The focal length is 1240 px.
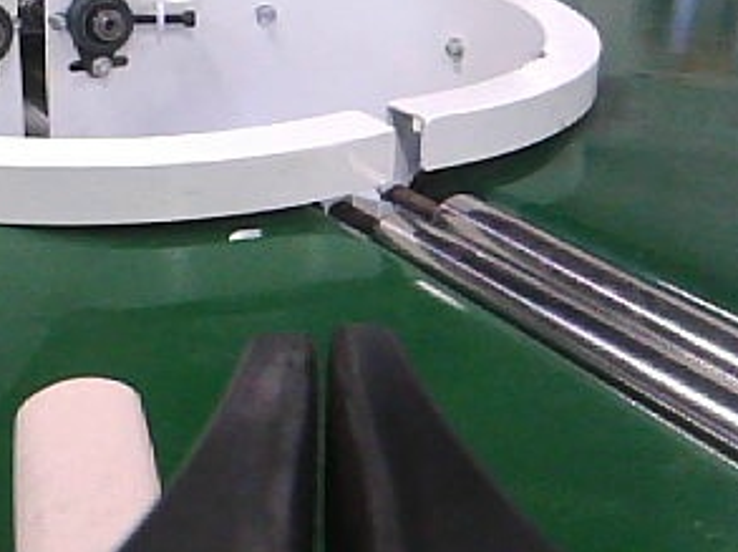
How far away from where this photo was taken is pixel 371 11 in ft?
3.613

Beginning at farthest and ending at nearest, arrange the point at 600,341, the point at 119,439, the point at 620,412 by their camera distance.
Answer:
the point at 600,341, the point at 620,412, the point at 119,439

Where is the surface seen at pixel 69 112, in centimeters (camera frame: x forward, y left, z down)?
(112.7, 27.5, -15.0)

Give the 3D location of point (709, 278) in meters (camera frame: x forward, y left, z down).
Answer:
(0.626, -0.167, 0.000)

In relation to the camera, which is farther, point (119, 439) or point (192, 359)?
point (192, 359)

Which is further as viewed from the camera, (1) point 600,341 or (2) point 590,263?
(2) point 590,263

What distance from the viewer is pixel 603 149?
2.579 ft

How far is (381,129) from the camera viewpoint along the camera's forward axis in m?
0.675

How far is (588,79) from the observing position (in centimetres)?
80.4

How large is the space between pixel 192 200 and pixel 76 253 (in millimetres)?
64

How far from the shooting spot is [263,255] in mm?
611

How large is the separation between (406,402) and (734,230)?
1.982 ft

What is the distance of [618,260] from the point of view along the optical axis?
2.099 feet

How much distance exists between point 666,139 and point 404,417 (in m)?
0.742

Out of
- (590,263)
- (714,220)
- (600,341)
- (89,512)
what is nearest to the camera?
(89,512)

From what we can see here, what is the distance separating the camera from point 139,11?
111.4 centimetres

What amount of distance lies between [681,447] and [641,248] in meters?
0.188

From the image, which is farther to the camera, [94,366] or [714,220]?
[714,220]

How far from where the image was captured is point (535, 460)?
470 mm

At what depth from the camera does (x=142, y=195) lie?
61.7cm

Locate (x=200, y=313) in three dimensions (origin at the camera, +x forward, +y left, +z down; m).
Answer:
(0.555, 0.074, 0.017)

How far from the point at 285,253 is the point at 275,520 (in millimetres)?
531

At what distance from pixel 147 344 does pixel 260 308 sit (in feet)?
0.193
